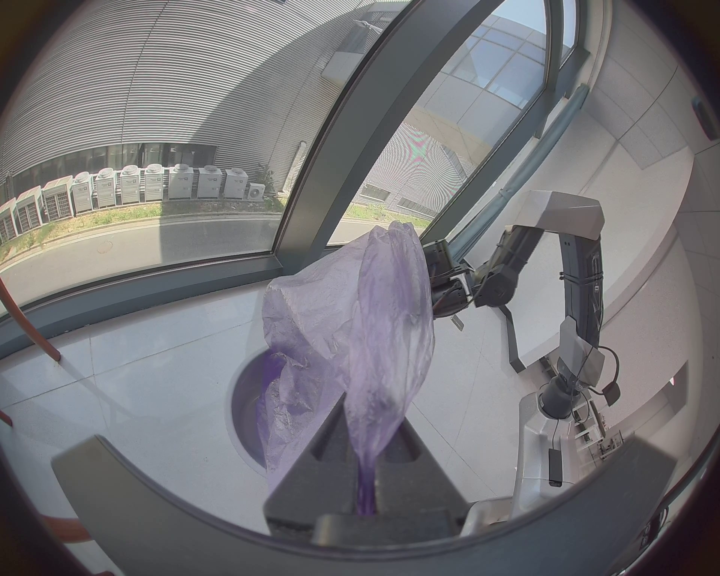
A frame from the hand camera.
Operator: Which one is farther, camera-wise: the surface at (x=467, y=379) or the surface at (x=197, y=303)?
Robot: In this photo, of the surface at (x=467, y=379) and the surface at (x=197, y=303), the more distant one is the surface at (x=467, y=379).
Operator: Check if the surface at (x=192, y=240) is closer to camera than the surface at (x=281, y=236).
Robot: yes
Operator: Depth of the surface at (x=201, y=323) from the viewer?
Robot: The scene depth at the surface at (x=201, y=323) is 44.0 centimeters.
